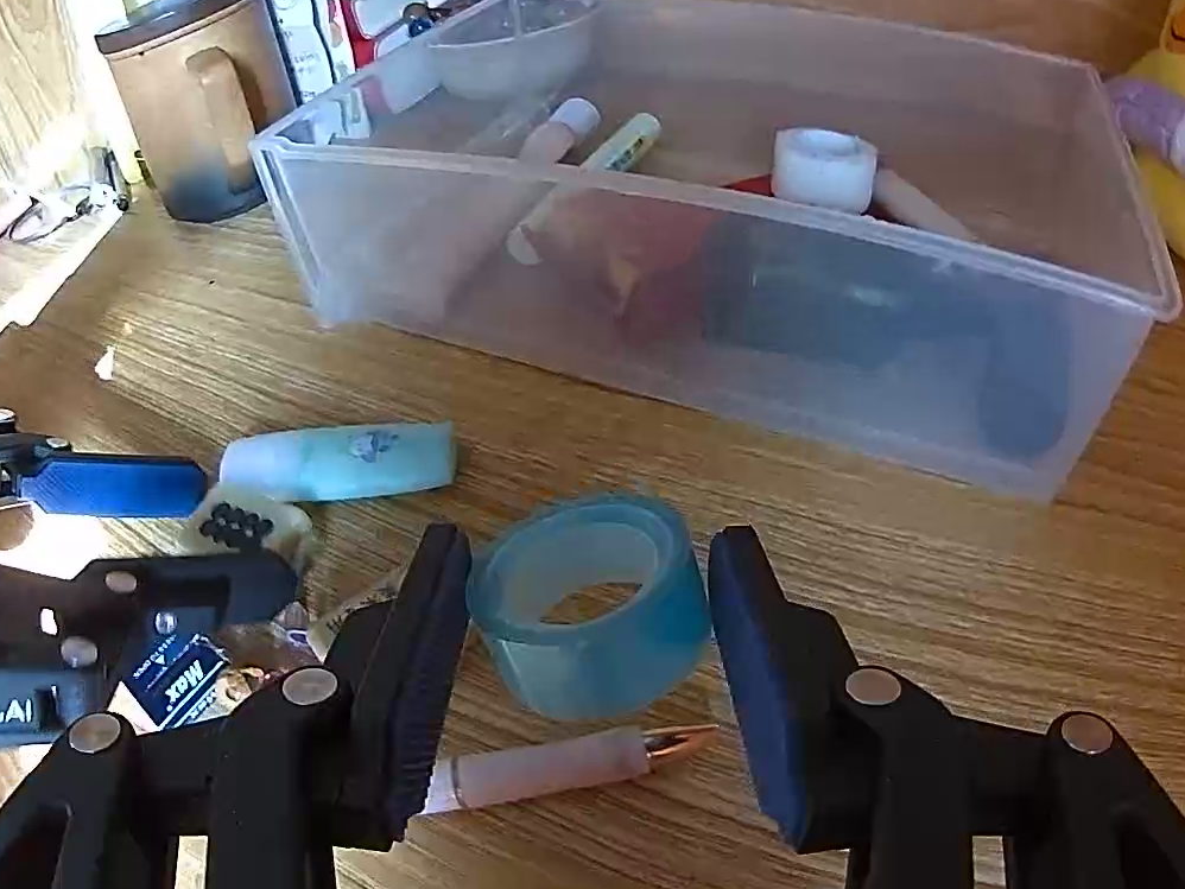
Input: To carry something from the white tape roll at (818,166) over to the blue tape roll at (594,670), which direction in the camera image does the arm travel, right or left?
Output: left
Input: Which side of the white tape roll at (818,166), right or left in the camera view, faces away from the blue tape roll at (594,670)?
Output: right
